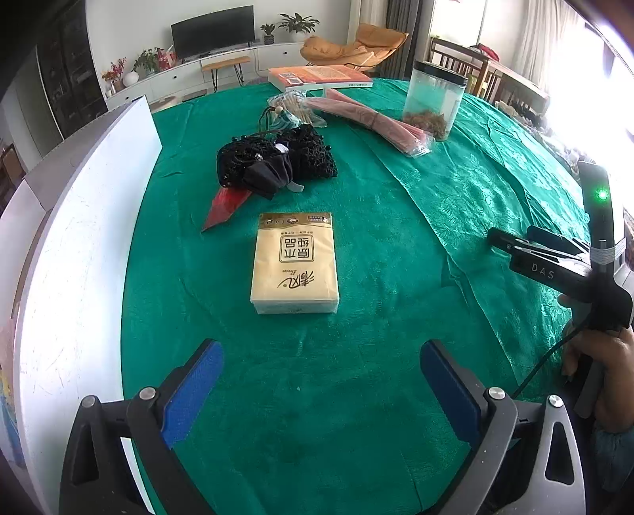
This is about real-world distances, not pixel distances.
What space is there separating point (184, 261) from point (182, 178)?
0.128 metres

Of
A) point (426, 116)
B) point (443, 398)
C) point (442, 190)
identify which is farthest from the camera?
point (426, 116)

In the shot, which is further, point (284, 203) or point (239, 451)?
point (284, 203)

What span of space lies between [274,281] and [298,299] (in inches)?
0.75

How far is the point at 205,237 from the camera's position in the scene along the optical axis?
7.68 inches

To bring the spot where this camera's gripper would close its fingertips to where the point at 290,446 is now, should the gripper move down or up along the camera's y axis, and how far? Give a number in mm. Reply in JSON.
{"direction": "down", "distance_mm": 69}

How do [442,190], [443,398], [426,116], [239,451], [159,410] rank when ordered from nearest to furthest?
[159,410] < [443,398] < [239,451] < [442,190] < [426,116]

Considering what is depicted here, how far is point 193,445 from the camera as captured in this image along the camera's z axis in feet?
0.365

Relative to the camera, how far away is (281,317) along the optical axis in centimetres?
16.2

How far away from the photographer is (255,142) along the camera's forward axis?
18.8 centimetres

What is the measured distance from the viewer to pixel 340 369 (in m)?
0.145

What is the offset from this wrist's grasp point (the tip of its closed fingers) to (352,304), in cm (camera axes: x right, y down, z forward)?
(2.2, -1.2, 3.8)

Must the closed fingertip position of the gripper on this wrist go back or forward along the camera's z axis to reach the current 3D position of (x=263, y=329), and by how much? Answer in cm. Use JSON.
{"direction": "forward", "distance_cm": 2.6}

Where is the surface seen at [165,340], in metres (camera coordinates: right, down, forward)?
(-0.113, 0.050, 0.147)

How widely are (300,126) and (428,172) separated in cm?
15.9

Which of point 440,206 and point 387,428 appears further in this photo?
point 440,206

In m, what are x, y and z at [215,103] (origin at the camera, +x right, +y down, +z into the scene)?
(-0.211, -0.336, 0.366)

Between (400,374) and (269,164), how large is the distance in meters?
0.178

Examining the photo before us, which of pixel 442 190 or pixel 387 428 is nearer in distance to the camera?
pixel 387 428

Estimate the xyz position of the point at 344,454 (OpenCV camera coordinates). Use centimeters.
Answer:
(1.4, 10.9, 11.6)

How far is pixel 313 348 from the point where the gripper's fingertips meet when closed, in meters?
0.026

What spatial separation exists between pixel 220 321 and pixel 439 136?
1.243 ft

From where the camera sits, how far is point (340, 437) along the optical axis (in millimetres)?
122

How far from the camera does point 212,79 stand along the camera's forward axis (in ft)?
5.636

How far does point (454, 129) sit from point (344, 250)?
354 millimetres

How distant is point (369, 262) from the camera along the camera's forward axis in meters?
0.188

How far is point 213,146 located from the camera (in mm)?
274
